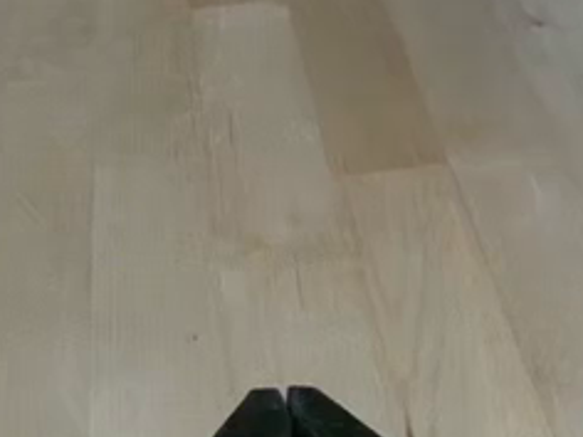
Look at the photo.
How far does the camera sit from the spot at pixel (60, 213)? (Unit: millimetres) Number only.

311

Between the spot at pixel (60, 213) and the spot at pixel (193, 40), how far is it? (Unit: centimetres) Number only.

12.3

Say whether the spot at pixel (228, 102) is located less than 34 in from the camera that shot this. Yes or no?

Yes

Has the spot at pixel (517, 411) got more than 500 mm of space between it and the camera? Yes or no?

No

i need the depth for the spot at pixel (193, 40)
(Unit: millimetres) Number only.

390

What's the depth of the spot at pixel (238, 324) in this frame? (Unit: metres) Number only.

0.272

